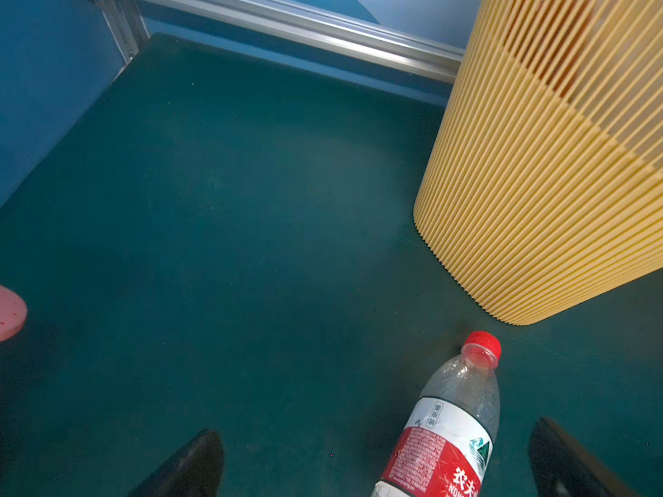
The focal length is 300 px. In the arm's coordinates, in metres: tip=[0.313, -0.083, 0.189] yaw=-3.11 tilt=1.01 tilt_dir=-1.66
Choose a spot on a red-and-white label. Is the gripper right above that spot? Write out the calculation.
Red-and-white label: pixel (441, 454)
Spot straight below the gripper: (323, 452)
Error right in the image ≈ 0.072 m
Error up in the image ≈ -0.002 m
Image right, in the arm's axes = (cos(yaw), sin(yaw)) = (cos(-3.11), sin(-3.11)) = (-1.000, -0.032)
Image up, in the arm's axes = (-sin(yaw), cos(yaw)) = (0.032, -1.000)
Move = error right × image right + error up × image up = 0.072 × (-1.000, -0.032) + (-0.002) × (0.032, -1.000) = (-0.072, 0.000) m
Target = tip + move = (0.313, -0.083) + (-0.072, 0.000) = (0.241, -0.083) m
Length of the move = √((-0.072)² + 0.000²) = 0.072 m
Lined up (within 0.02 m)? 0.072 ≥ 0.02, so no
